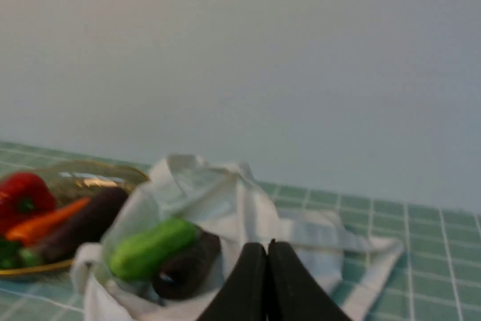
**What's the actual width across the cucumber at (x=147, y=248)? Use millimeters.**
36 millimeters wide.

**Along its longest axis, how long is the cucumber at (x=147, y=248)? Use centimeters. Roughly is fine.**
around 8 centimeters

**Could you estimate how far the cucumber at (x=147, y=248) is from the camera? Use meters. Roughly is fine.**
Its depth is about 0.37 meters.

